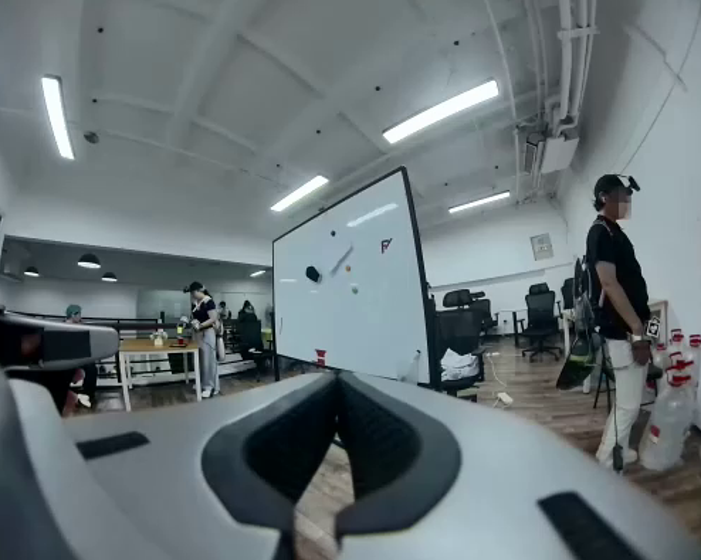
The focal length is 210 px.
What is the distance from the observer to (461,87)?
6.765ft

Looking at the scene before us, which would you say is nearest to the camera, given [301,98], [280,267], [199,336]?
[280,267]

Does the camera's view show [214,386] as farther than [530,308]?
No

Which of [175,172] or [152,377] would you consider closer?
[152,377]

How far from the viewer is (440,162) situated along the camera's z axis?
3519 millimetres

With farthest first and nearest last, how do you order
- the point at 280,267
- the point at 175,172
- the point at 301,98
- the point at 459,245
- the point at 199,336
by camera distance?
the point at 459,245 > the point at 175,172 > the point at 199,336 > the point at 301,98 > the point at 280,267

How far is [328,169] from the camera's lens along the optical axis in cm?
381.5

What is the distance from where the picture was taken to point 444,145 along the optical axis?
3.083 m

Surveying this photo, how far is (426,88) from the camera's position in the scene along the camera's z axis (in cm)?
215.5

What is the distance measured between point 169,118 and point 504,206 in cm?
682.4

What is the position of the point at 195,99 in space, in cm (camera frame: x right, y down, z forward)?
(-205.4, -238.9, 187.7)

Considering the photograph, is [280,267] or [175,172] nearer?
[280,267]

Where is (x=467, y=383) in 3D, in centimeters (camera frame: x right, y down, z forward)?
(104.4, 92.9, 171.0)

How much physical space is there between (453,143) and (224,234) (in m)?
4.684

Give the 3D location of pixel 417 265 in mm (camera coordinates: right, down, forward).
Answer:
(266, -54, 826)

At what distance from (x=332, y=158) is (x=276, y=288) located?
299.7 cm

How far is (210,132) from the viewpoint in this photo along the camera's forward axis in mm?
2500

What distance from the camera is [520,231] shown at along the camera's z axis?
13.909ft

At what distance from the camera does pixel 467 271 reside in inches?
196.07

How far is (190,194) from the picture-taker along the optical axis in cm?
339.8

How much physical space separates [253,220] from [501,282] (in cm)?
600.2

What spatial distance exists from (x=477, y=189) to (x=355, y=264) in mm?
4828

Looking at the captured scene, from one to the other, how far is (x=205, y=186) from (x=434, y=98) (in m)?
4.429
